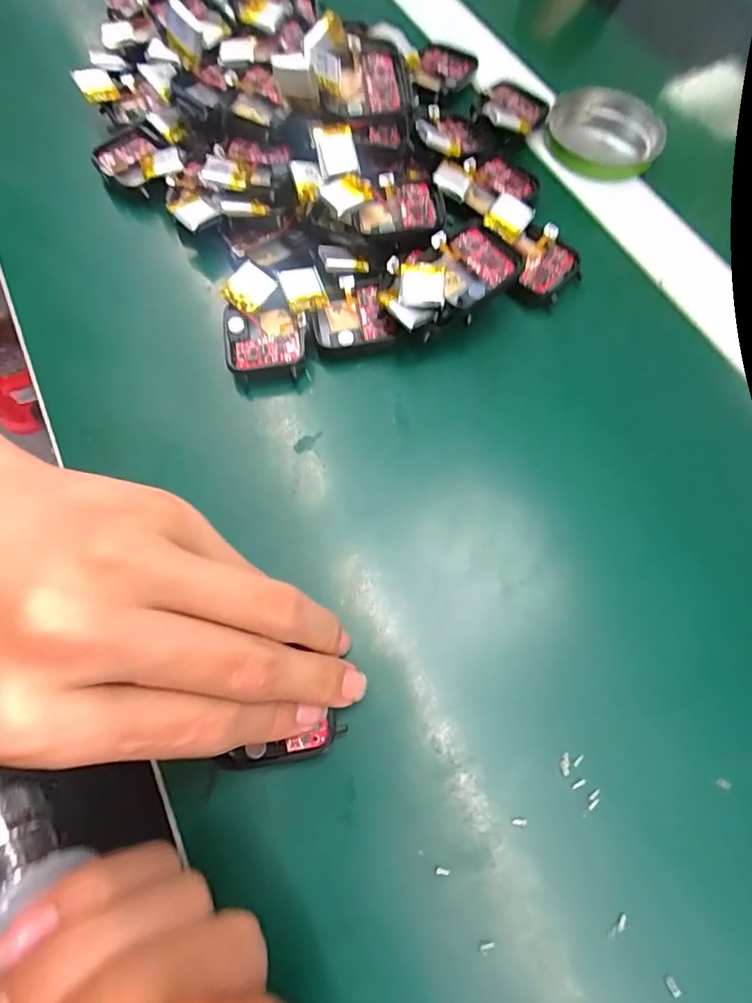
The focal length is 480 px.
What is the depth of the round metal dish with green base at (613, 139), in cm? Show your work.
Edge pixels: (544, 133), (667, 133)
True size ≈ 7.3 cm
Apparent size = 667 - 544 = 123 px
Depth = focal length × true size / apparent size = 480 × 7.3 / 123 = 28.5 cm
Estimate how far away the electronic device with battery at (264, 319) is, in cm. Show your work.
Edge pixels: (248, 260), (248, 375)
True size ≈ 5.4 cm
Apparent size = 375 - 260 = 115 px
Depth = focal length × true size / apparent size = 480 × 5.4 / 115 = 22.5 cm
